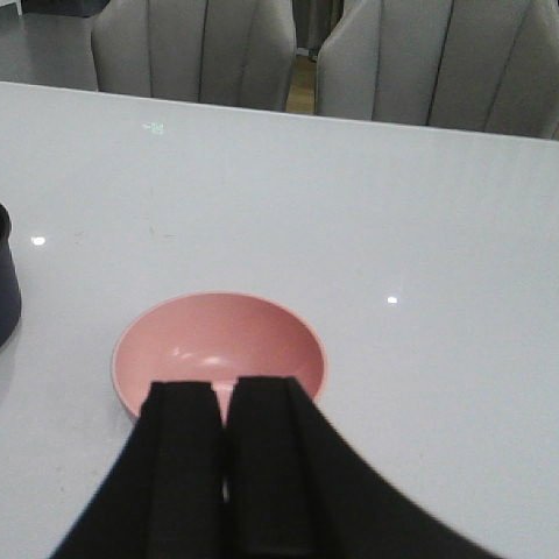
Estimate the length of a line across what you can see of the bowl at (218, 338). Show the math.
Physical size ≈ 13.0 cm
Opposite edges: (113, 355), (324, 355)
Size in the image = 324 - 113 = 211 px
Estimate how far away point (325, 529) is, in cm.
7.0
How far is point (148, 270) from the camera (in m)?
0.536
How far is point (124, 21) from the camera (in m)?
1.313
